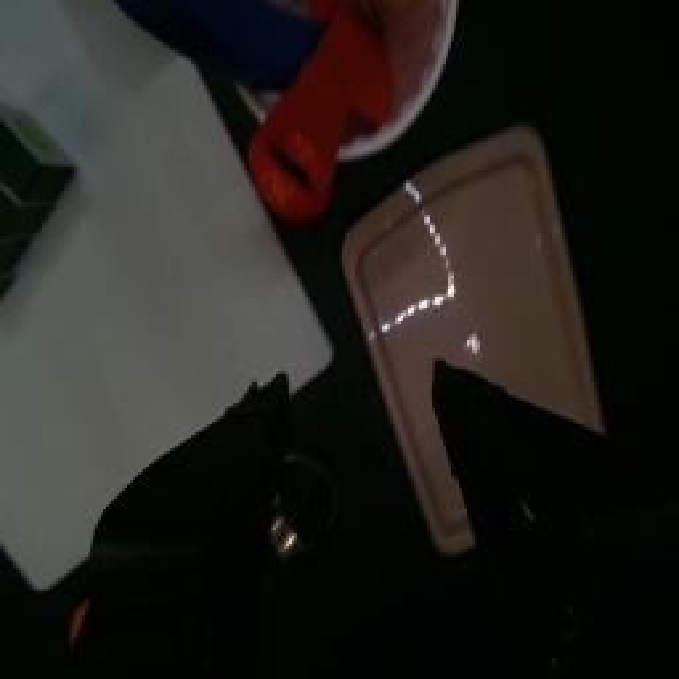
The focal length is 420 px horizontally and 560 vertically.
Tell me the distance from the camera to the pink plate at (473,295).
Options: 282 millimeters | 1332 millimeters | 613 millimeters | 2896 millimeters
=> 282 millimeters
Can you tell how far the point at (502,136) is from the camera?
Options: 258 millimeters | 160 millimeters
=> 258 millimeters
Let me know the depth of the point at (576,308).
Options: 190 millimeters | 282 millimeters
=> 282 millimeters
What's the camera depth reading for the point at (67,478)?
Options: 163 millimeters | 289 millimeters
=> 289 millimeters
From where this photo was taken, how far away is the point at (359,197)?
Options: 1352 millimeters | 263 millimeters | 454 millimeters | 783 millimeters
=> 263 millimeters
